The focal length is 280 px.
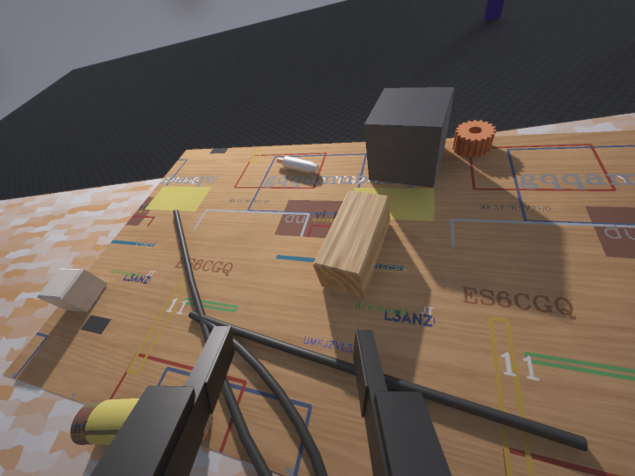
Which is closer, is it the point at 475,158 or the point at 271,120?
the point at 475,158

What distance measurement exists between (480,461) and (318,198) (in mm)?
193

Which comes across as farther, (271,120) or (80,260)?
(271,120)

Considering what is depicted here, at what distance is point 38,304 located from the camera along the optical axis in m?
0.237

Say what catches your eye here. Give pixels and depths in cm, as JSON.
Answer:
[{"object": "block", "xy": [354, 243], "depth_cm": 16.9}, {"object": "cube", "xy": [407, 135], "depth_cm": 19.6}, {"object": "gear", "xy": [474, 142], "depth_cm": 22.4}, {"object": "plug", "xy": [299, 165], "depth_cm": 26.3}]

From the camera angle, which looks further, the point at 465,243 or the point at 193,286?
the point at 193,286

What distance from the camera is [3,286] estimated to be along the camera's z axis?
0.263m

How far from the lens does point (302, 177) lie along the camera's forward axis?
26.7 centimetres

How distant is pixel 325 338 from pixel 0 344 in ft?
0.860

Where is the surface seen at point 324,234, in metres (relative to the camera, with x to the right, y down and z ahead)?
(0.006, -0.002, 0.217)

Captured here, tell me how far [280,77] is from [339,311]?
273.2 cm

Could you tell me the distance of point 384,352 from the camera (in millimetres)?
156

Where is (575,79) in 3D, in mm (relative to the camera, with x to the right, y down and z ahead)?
(1432, -879, 1538)

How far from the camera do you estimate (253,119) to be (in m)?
2.062

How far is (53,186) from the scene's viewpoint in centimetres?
208.3

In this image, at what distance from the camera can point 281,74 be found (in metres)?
2.480

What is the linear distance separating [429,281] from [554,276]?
6.9 centimetres

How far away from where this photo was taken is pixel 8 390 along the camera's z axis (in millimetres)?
192
